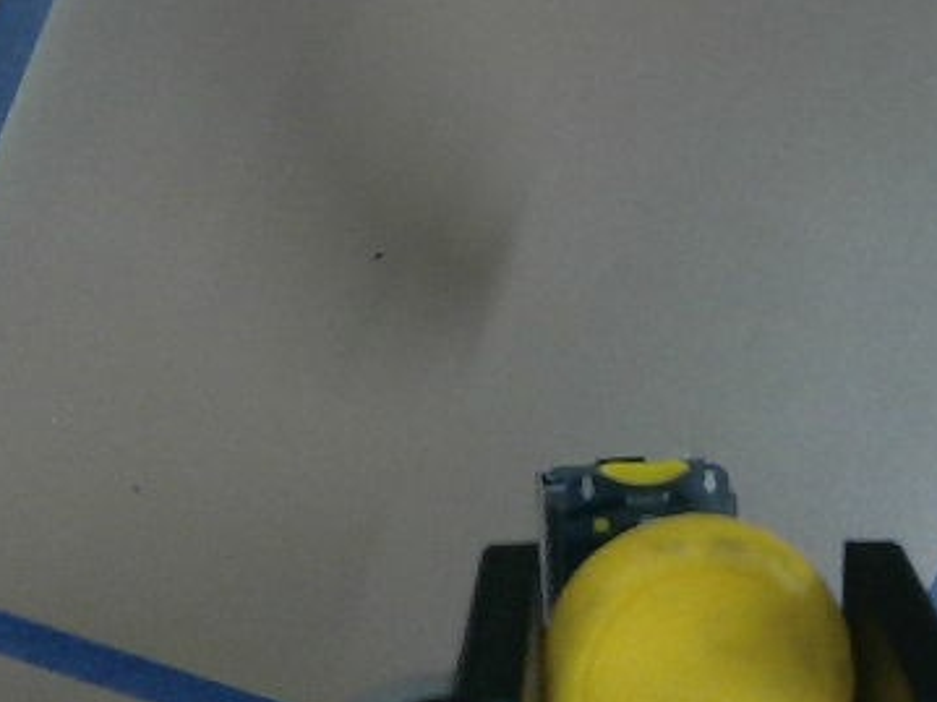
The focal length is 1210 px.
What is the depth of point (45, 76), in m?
0.242
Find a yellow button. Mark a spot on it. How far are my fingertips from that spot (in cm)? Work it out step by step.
Where the fingertips would meet: at (689, 617), depth ≈ 16.0 cm
Yellow button: at (695, 635), depth ≈ 14.0 cm
Ahead = object depth − fingertip depth = 14.0 − 16.0 = -2.0 cm
Right of the fingertips ≈ -0.1 cm
Down from the fingertips ≈ -0.5 cm
Straight-line distance = √(ahead² + right² + down²) = √((-2.0)² + (-0.1)² + (-0.5)²) = 2.1 cm
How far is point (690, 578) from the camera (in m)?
0.142
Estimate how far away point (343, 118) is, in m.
0.251
